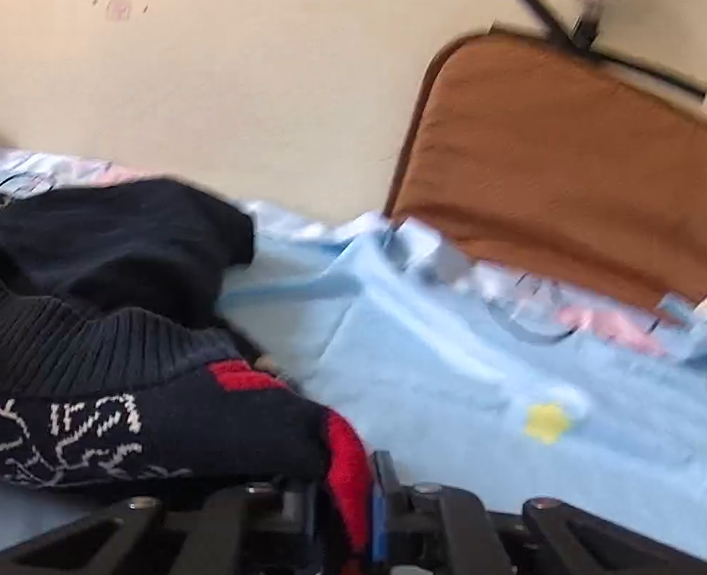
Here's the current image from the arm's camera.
How far away does the spot at pixel (x=140, y=82) sit from the point where this was shot in millimetres?
About 472 millimeters.
Camera-to-spot at pixel (x=376, y=396) range in millimetres?
About 328 millimeters.
Give the 3D distance separating the spot at pixel (x=8, y=63) and the spot at pixel (x=382, y=325). (in millimetres)
About 536 millimeters.
How much is the distance from the spot at pixel (x=525, y=144) to the spot at pixel (x=292, y=294) in millimetres?
About 249 millimeters.
